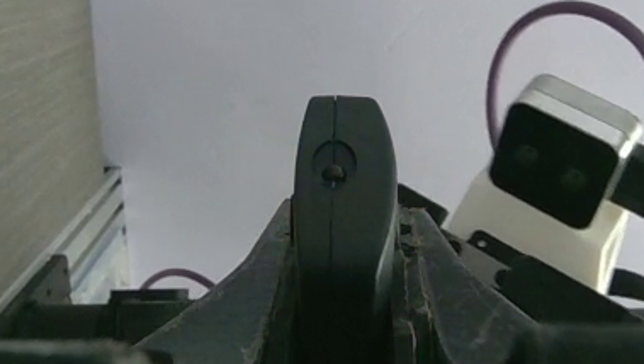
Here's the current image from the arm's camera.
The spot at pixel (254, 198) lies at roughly 856 millimeters from the camera.
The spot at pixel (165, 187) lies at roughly 849 millimeters from the camera.
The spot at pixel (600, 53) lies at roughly 804 millimeters from the camera.
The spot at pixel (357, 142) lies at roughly 106 millimeters from the camera.
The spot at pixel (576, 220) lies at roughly 256 millimeters from the camera.
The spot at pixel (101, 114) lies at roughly 815 millimeters from the camera.
